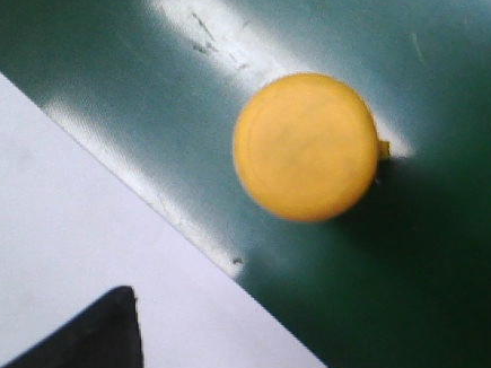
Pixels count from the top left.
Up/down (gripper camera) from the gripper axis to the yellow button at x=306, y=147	Up
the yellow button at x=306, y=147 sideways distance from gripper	Left by 0.6 centimeters
